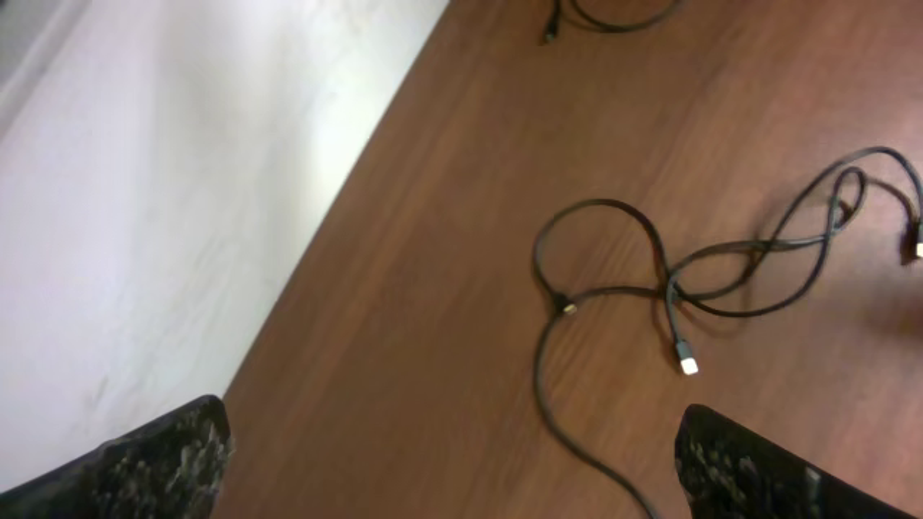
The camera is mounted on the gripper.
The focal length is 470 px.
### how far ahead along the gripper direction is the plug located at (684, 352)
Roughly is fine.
31 cm

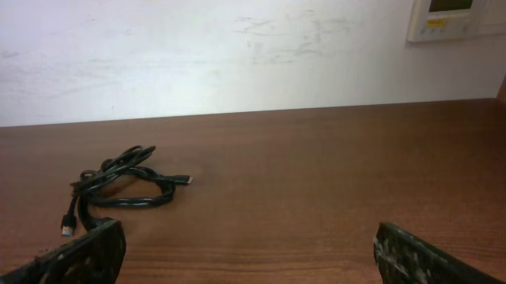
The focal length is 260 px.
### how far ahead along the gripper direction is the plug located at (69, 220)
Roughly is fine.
19 cm

